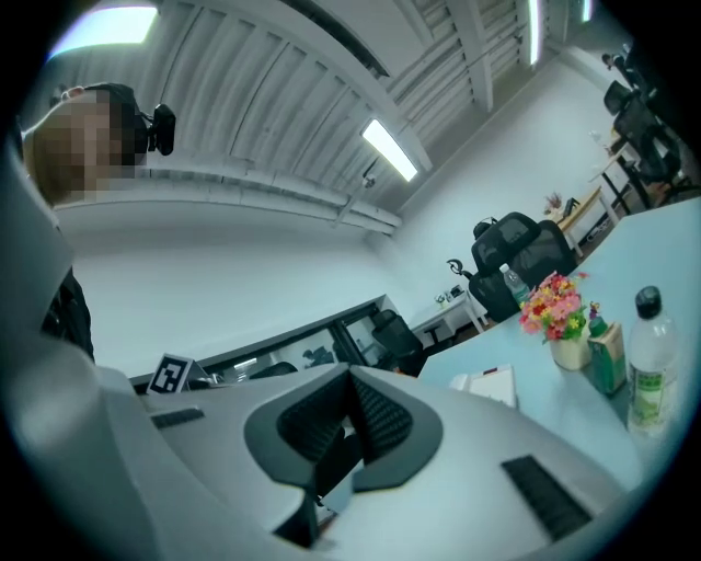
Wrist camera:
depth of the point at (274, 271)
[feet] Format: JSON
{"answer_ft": 5.7}
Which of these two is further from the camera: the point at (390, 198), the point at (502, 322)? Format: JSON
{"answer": "point at (390, 198)"}
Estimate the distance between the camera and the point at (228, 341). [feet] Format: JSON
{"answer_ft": 3.6}
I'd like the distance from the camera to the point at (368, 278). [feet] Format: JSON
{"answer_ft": 9.0}
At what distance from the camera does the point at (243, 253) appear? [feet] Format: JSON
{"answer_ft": 5.3}
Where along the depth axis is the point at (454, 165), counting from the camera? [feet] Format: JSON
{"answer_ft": 8.0}
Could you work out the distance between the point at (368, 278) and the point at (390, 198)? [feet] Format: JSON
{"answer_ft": 6.1}
